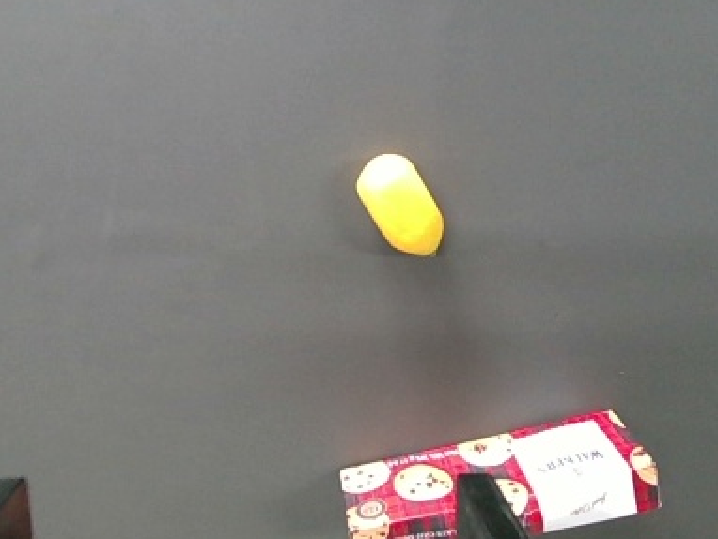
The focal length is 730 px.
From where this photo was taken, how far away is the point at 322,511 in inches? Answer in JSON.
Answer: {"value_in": 25.4}
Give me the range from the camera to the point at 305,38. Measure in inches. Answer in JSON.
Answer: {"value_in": 21.4}
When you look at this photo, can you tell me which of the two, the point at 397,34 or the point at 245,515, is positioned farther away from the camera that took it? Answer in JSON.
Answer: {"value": "point at 245,515"}
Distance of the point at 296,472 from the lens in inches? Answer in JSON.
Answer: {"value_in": 24.9}
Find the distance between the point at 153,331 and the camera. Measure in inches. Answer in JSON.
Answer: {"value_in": 23.3}
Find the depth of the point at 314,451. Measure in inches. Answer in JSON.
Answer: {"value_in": 24.8}
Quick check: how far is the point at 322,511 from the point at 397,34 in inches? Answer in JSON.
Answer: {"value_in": 16.0}
